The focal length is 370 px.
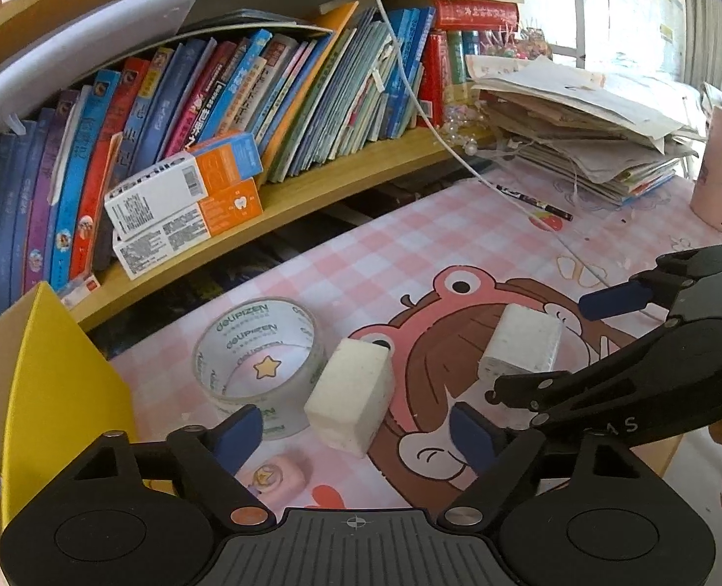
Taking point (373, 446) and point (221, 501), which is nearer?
point (221, 501)

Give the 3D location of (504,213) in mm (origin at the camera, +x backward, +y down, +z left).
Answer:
(-365, -87, -153)

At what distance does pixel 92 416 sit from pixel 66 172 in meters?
0.243

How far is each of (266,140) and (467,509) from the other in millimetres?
382

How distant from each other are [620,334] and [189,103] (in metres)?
0.428

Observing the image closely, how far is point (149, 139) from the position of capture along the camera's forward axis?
29.2 centimetres

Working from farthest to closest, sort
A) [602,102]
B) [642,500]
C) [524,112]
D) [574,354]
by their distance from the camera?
[524,112], [602,102], [574,354], [642,500]

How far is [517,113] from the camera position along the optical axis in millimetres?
406

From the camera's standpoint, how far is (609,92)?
38.7 centimetres

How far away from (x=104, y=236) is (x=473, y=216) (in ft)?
1.251

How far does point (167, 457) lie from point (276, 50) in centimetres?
39.7

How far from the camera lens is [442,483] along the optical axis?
0.173 m

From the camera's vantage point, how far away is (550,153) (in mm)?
411

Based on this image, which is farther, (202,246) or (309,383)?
(202,246)

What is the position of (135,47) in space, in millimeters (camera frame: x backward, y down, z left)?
(-235, -235, 208)

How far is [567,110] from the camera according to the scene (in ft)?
1.056

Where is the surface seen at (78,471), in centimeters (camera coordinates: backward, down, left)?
(-6.0, 4.1, 6.8)

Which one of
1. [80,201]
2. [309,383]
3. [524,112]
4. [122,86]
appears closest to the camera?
[309,383]

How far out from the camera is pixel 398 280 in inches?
11.97

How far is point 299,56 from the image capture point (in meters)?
0.337

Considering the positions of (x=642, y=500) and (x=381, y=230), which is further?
(x=381, y=230)

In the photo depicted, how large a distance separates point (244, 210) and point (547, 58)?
534 mm

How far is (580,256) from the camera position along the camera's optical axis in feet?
0.978
